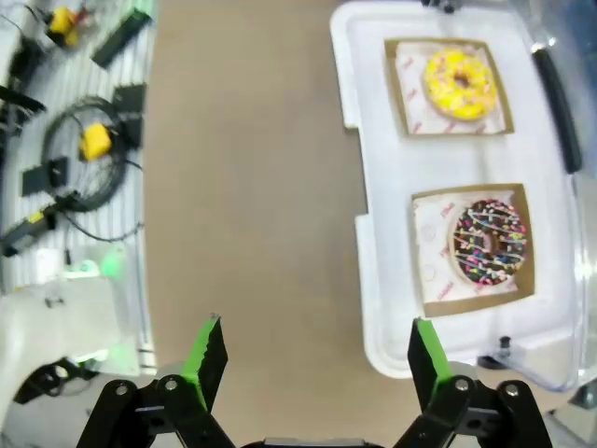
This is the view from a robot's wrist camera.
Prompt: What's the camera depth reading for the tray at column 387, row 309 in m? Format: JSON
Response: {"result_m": 0.360}

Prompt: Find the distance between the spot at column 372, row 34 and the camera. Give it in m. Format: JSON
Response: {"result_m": 0.373}

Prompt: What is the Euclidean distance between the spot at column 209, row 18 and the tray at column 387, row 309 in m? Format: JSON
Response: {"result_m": 0.459}

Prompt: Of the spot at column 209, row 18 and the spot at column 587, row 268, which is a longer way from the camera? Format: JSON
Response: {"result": "spot at column 209, row 18"}

